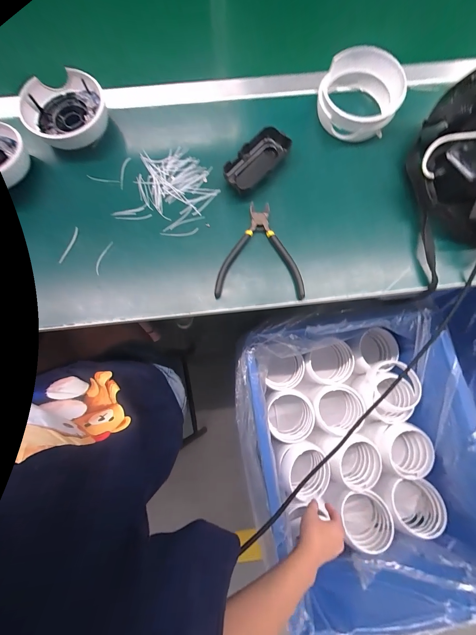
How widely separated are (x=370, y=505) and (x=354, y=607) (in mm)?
214

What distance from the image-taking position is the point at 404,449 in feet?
2.084

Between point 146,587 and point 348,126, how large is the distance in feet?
1.896

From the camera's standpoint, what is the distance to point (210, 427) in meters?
1.021

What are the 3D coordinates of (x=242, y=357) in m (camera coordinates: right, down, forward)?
(0.009, 0.075, 0.479)

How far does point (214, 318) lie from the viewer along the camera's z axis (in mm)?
1025

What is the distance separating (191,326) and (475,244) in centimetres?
88.7

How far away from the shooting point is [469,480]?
49.3 cm

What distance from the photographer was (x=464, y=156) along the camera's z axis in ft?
1.115

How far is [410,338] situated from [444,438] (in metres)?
0.214

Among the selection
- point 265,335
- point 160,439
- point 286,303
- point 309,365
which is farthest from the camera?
point 309,365

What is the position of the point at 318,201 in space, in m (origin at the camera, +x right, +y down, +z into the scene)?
(0.133, -0.191, 0.416)

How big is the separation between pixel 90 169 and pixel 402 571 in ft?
2.965

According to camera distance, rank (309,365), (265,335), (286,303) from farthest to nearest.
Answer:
1. (309,365)
2. (265,335)
3. (286,303)

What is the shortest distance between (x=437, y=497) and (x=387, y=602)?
0.224m

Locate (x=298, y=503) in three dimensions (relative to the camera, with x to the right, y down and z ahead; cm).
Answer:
(13.2, 40.7, 55.4)

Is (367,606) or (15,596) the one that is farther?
(367,606)

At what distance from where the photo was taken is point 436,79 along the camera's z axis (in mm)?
438

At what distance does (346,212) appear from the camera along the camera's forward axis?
43.1 centimetres

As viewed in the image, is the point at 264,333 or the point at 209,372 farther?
the point at 209,372

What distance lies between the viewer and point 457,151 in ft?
1.113

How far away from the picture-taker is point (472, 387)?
0.926m
